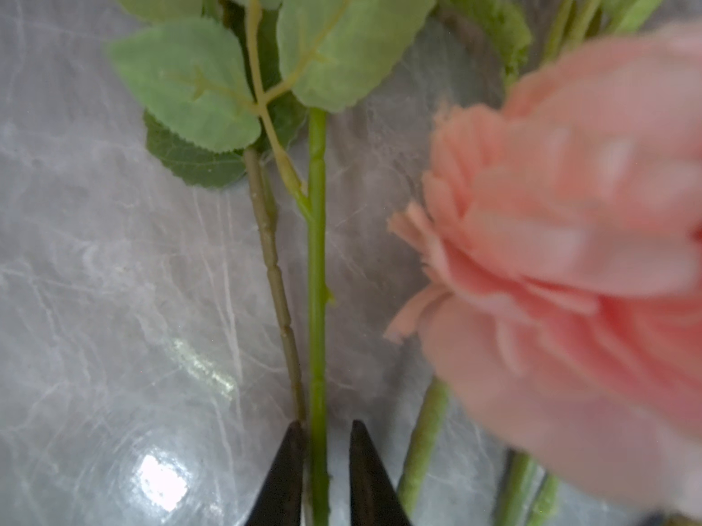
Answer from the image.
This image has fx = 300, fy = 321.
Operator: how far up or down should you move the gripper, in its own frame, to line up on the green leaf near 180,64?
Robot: Move 96 millimetres up.
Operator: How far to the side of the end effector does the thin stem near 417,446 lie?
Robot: 29 millimetres to the right, more or less.
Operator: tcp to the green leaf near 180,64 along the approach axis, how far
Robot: 37 millimetres or so.
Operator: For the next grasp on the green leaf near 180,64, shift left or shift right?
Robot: Left, no doubt.
